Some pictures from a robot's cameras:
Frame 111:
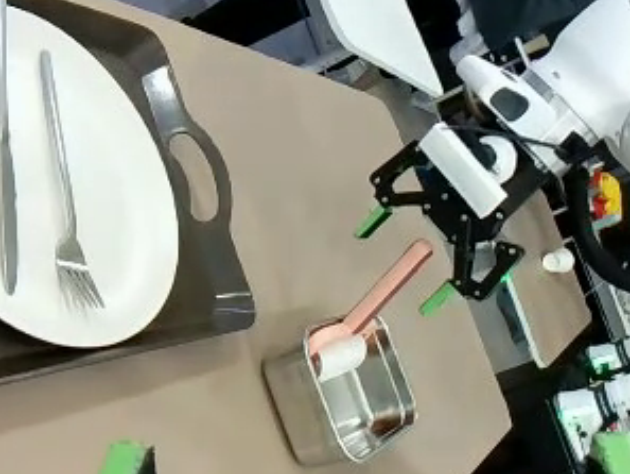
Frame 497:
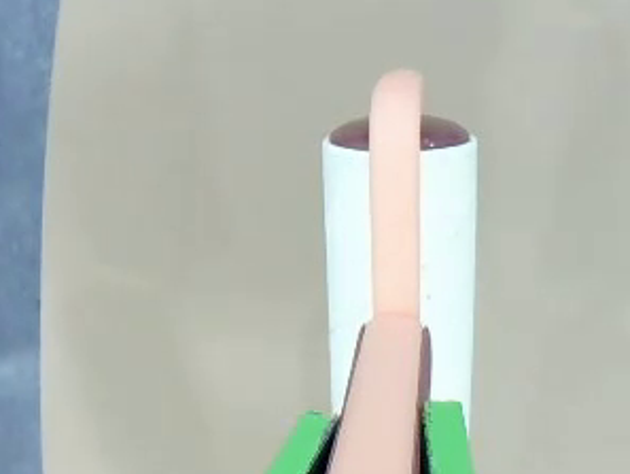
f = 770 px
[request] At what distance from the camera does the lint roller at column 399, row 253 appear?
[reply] The z-distance from the camera to the lint roller at column 399, row 253 is 18.6 cm.
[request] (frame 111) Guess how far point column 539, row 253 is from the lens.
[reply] Point column 539, row 253 appears at a camera distance of 247.0 cm.
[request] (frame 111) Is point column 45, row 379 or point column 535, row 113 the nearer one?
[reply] Between point column 45, row 379 and point column 535, row 113, the lens is nearest to point column 45, row 379.
